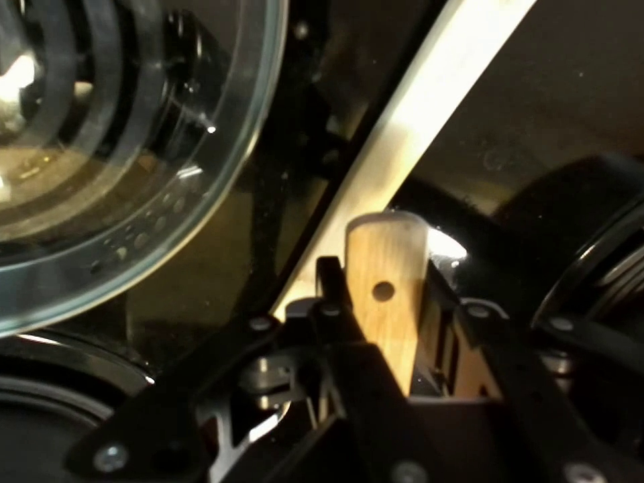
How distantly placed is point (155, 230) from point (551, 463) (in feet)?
0.414

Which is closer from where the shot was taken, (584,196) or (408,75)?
(408,75)

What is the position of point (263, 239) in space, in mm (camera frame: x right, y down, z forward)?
(-26, -1, 212)

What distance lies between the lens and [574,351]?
0.379ft

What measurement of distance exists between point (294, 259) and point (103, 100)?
0.112m

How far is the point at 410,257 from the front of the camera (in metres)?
0.151

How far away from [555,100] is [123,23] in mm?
170

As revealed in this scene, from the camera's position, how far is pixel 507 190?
0.240 metres

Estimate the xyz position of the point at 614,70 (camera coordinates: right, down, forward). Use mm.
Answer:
(118, -70, 210)

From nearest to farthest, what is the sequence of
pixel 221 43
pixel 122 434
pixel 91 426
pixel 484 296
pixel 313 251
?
pixel 122 434 < pixel 221 43 < pixel 313 251 < pixel 91 426 < pixel 484 296

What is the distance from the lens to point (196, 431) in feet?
0.281

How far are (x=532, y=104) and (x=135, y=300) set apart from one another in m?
0.187

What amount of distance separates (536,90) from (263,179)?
4.53 inches

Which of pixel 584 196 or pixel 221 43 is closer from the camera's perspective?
pixel 221 43

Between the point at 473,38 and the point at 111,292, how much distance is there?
146 millimetres

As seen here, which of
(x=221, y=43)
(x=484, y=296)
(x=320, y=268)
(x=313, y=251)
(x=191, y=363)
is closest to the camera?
(x=191, y=363)

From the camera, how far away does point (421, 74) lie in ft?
0.561

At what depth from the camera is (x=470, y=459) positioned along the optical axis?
0.274ft

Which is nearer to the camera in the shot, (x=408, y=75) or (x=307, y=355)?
(x=307, y=355)

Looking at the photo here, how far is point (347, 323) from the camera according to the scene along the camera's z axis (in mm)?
122

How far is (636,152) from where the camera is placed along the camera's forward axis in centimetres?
25.2

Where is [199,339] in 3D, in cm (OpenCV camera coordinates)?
(-6.2, 4.9, 24.4)

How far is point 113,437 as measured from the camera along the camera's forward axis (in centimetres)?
8.1
